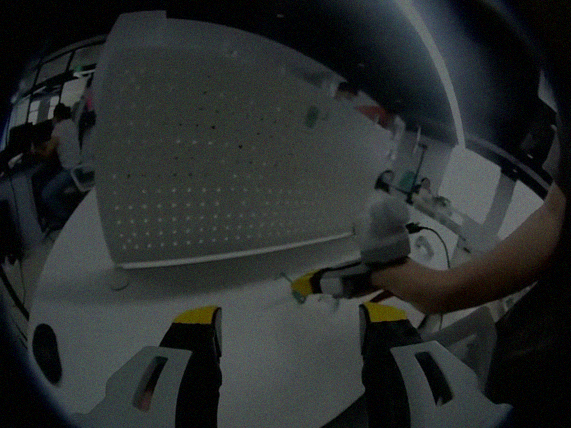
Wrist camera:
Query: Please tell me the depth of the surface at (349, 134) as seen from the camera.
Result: approx. 0.409 m
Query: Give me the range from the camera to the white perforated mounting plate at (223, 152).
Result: approx. 0.278 m
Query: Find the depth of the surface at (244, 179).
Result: approx. 0.325 m
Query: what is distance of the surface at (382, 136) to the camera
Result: approx. 0.493 m
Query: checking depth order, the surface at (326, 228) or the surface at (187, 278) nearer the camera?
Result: the surface at (187, 278)
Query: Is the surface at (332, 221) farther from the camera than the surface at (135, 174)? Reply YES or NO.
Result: YES
